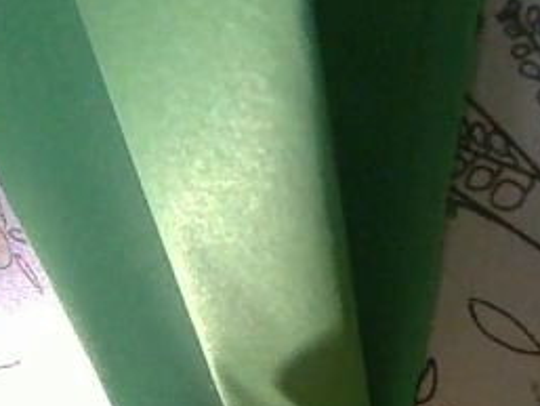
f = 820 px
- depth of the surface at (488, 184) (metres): 0.065
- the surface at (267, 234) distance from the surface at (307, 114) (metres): 0.014
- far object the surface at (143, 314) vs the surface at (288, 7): surface at (143, 314)
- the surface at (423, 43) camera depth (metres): 0.064
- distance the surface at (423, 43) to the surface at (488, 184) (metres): 0.012
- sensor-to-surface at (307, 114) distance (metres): 0.072
